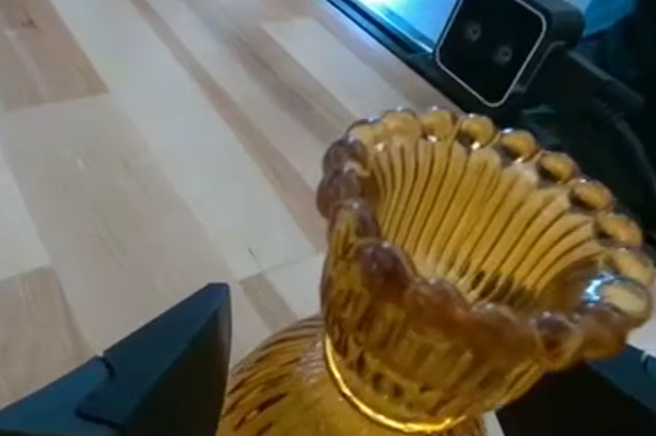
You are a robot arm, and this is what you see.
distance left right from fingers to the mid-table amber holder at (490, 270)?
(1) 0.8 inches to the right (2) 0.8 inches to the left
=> (1) 0.8 inches to the right
